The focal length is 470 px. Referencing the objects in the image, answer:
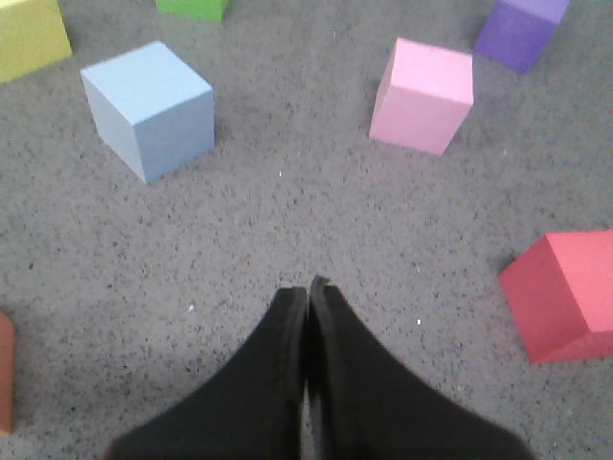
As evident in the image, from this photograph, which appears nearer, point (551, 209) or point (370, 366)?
point (370, 366)

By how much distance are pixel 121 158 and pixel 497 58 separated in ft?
1.21

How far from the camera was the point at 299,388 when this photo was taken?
0.278ft

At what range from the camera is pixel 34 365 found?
25.3cm

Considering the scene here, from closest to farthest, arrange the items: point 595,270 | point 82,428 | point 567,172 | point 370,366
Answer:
point 370,366 → point 82,428 → point 595,270 → point 567,172

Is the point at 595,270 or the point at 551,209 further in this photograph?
the point at 551,209

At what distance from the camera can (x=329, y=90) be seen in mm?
413

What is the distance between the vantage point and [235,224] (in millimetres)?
321

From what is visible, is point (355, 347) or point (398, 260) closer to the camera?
point (355, 347)

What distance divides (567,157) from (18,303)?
1.391ft

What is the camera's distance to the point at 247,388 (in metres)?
0.07

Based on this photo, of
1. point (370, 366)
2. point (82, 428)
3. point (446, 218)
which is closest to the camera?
point (370, 366)

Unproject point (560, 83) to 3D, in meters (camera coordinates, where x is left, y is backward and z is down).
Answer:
(-0.251, -0.469, -0.124)

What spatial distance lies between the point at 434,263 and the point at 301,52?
9.19 inches

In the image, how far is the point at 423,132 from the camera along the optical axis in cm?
37.1

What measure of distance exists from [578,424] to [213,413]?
29.3 centimetres

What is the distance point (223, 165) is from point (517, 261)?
214 millimetres

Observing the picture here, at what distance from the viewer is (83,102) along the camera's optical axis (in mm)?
364

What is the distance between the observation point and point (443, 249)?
0.34 metres

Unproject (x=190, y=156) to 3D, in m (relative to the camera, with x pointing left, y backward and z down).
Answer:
(0.086, -0.345, -0.038)

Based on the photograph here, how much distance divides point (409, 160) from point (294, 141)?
94mm

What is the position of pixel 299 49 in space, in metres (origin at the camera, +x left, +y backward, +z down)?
(0.007, -0.440, -0.149)

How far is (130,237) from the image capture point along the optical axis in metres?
0.30
